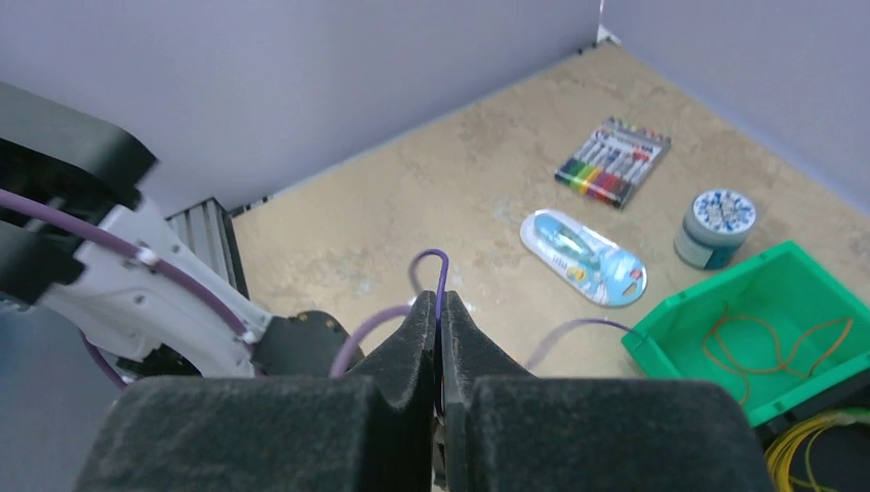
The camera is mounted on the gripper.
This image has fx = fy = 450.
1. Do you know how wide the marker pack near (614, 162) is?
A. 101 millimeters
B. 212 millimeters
A.
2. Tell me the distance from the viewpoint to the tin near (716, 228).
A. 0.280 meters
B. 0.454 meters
B.
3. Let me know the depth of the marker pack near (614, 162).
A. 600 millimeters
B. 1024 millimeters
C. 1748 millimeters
A.
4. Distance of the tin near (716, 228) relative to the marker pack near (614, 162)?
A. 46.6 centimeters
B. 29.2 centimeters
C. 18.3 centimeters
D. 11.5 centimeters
C.
